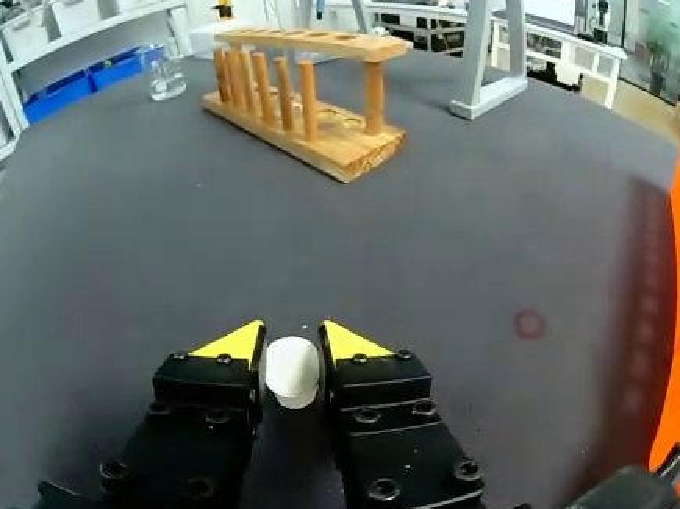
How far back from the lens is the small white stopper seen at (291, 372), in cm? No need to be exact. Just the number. 9
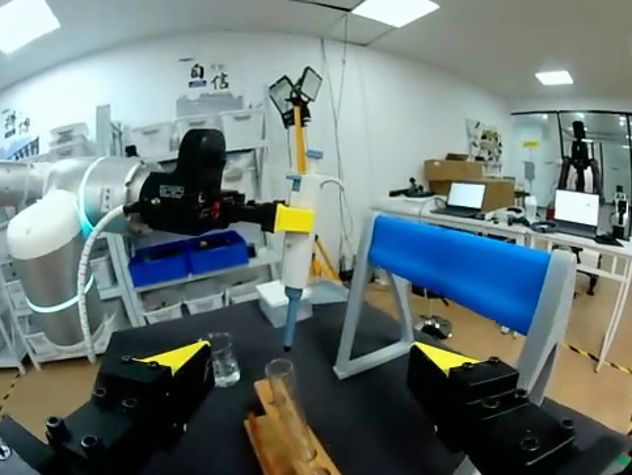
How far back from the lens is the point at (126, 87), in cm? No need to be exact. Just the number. 171
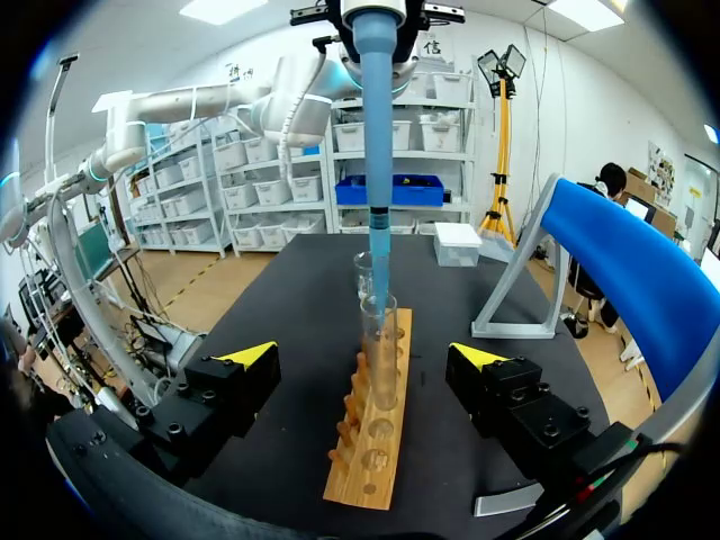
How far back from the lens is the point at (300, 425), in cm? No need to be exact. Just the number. 24
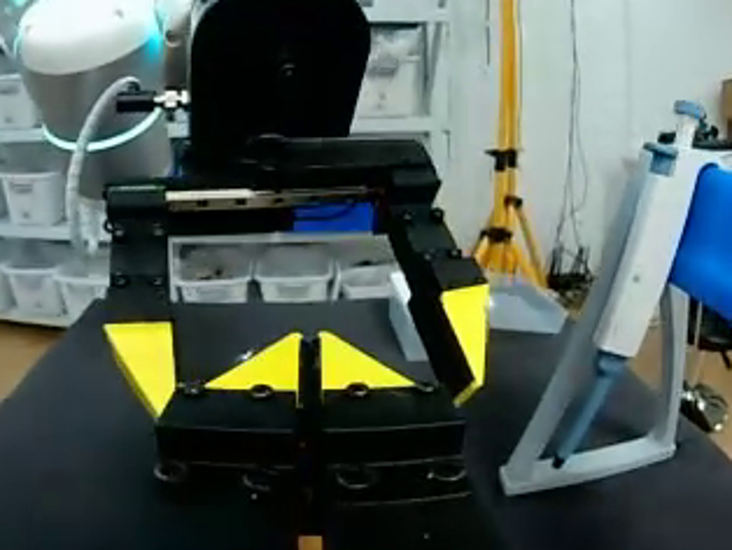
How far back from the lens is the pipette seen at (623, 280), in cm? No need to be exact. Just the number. 25
